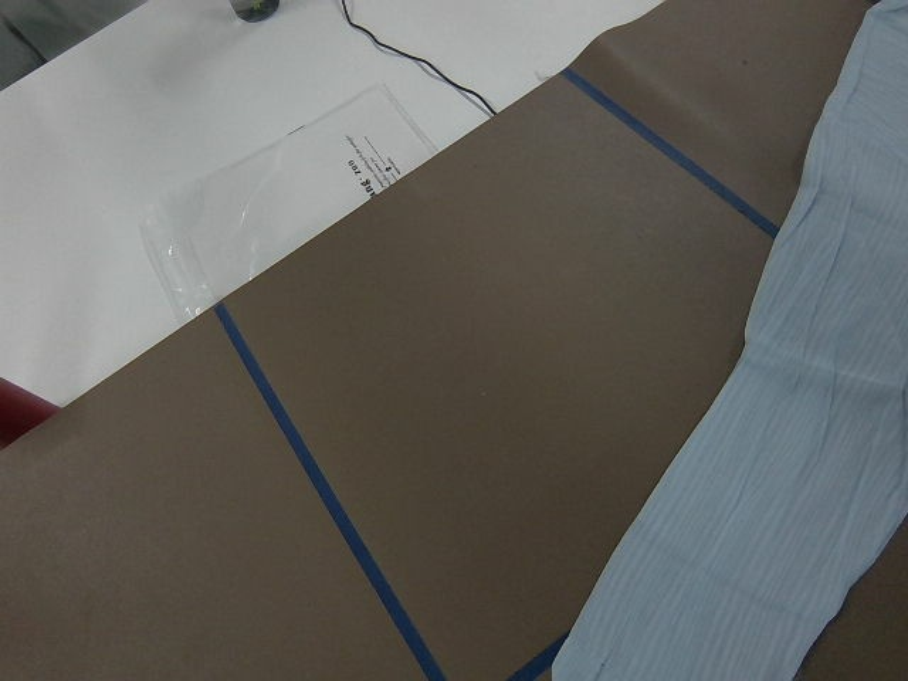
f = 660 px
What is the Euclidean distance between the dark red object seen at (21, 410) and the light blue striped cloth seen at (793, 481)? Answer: 65.2cm
